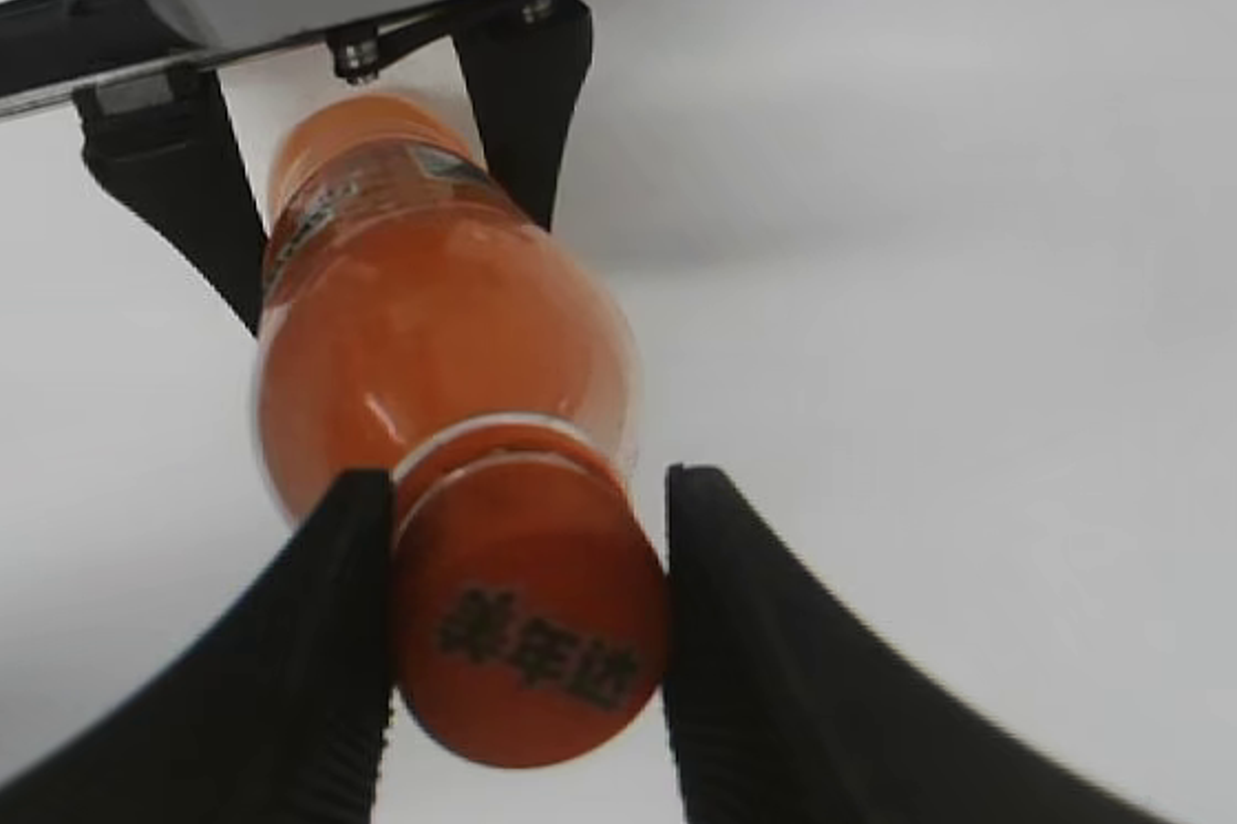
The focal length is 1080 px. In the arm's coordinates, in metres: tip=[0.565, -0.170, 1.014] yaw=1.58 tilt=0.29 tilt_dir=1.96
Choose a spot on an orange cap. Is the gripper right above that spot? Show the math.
Orange cap: pixel (531, 624)
Spot straight below the gripper: (533, 558)
Error right in the picture ≈ -0.006 m
Error up in the picture ≈ 0.005 m, ignoring height (the point only appears below the landing spot because of the viewpoint)
Picture right, in the arm's axes = (cos(yaw), sin(yaw)) = (cos(1.58), sin(1.58)) = (-0.009, 1.000)
Picture up, in the arm's axes = (-sin(yaw), cos(yaw)) = (-1.000, -0.009)
Move = error right · picture right + error up · picture up = -0.006 · (-0.009, 1.000) + 0.005 · (-1.000, -0.009) = (-0.005, -0.006) m
Goal = tip + move = (0.565, -0.170) + (-0.005, -0.006) = (0.560, -0.176) m
Distance to move = √((-0.005)² + (-0.006)²) = 0.008 m
Lined up (within 0.02 m)? 0.008 < 0.02, so yes
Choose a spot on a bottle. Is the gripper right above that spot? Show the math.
Bottle: pixel (442, 350)
Spot straight below the gripper: (533, 558)
Error right in the picture ≈ -0.005 m
Error up in the picture ≈ 0.018 m
Picture right, in the arm's axes = (cos(yaw), sin(yaw)) = (cos(1.58), sin(1.58)) = (-0.009, 1.000)
Picture up, in the arm's axes = (-sin(yaw), cos(yaw)) = (-1.000, -0.009)
Move = error right · picture right + error up · picture up = -0.005 · (-0.009, 1.000) + 0.018 · (-1.000, -0.009) = (-0.018, -0.005) m
Goal = tip + move = (0.565, -0.170) + (-0.018, -0.005) = (0.547, -0.175) m
Distance to move = √((-0.018)² + (-0.005)²) = 0.019 m
Lined up (within 0.02 m)? 0.019 < 0.02, so yes
